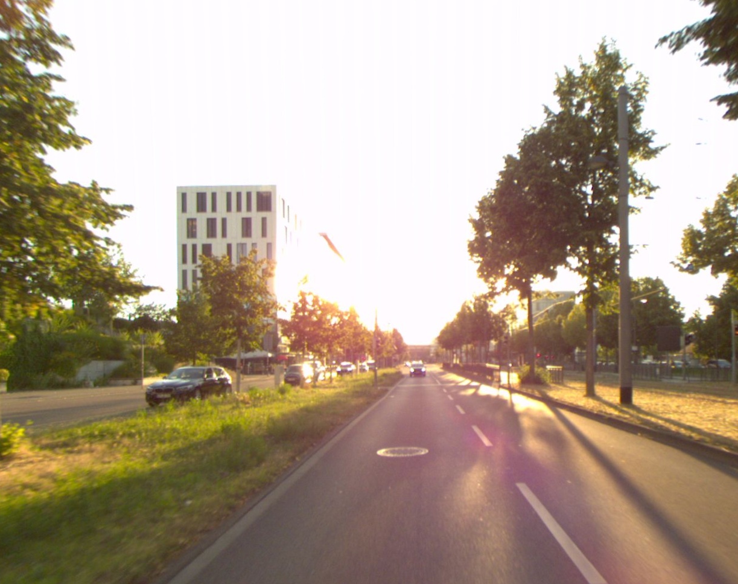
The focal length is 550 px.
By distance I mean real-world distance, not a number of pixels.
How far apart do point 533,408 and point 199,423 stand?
10.2 metres

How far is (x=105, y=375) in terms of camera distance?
1473 inches

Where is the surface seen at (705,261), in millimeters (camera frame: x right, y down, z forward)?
(17482, -1585, 27246)

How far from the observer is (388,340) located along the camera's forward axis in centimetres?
7920

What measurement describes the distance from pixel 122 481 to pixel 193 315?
41.4m

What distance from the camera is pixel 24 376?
31.3 meters

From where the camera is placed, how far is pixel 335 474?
8003 millimetres

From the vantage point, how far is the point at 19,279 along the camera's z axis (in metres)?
7.96

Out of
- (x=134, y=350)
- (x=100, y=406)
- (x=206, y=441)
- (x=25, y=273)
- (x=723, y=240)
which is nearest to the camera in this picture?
(x=25, y=273)

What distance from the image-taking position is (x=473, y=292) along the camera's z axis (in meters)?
57.5

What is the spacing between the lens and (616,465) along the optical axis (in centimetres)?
761

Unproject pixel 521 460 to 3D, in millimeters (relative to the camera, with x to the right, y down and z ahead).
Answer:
(2486, 2695, 8362)

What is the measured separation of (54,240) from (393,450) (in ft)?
19.9

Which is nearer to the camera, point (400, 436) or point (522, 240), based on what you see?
point (400, 436)

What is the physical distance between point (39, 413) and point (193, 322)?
28980 mm

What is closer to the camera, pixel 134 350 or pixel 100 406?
pixel 100 406

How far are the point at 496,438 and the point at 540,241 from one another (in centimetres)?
853

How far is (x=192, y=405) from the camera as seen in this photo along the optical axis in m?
17.2

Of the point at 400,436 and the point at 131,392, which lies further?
the point at 131,392

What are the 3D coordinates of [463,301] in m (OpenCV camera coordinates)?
(10.29, 1.12, 57.32)

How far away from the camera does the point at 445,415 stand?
1574 centimetres

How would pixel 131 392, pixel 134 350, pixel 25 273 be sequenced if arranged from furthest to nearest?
1. pixel 134 350
2. pixel 131 392
3. pixel 25 273

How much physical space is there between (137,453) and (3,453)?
6.09ft
